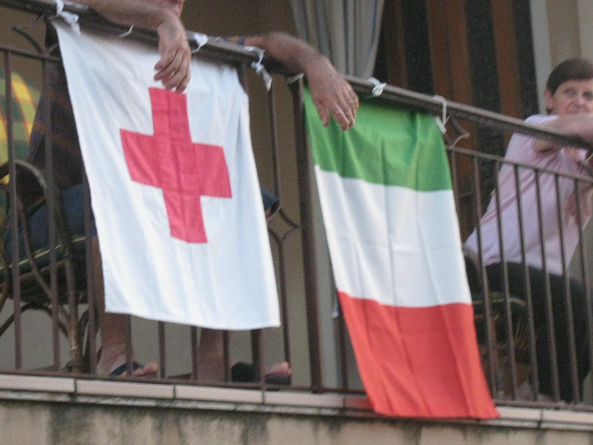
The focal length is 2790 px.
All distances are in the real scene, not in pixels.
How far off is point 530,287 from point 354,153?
1.84 metres

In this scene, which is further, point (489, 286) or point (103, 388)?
point (489, 286)

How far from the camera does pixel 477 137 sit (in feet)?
45.1

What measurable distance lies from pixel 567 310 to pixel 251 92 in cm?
508

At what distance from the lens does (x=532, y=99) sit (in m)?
13.3

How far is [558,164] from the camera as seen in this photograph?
10813 mm

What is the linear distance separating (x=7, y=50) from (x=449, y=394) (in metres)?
1.99

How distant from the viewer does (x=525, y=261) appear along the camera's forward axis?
380 inches

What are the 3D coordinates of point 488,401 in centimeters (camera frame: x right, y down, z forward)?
(59, 55, 862)

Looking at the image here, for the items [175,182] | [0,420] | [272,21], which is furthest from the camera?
[272,21]

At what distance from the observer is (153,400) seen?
276 inches

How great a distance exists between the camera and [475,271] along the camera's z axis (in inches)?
401

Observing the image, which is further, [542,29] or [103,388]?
[542,29]

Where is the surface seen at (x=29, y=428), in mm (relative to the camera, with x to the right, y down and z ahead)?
(-620, 477, 6487)

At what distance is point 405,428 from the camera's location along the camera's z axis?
827 cm

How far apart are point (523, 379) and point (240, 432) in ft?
12.7

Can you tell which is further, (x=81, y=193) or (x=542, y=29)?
(x=542, y=29)

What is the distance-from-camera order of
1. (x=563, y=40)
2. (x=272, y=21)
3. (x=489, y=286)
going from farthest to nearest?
1. (x=272, y=21)
2. (x=563, y=40)
3. (x=489, y=286)

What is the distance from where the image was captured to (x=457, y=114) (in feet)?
30.9

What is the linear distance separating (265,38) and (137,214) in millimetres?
1376

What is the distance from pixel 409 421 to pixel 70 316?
1.12 meters

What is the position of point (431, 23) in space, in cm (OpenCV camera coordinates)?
(68, -101, 1418)

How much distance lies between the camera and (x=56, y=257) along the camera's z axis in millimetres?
7546
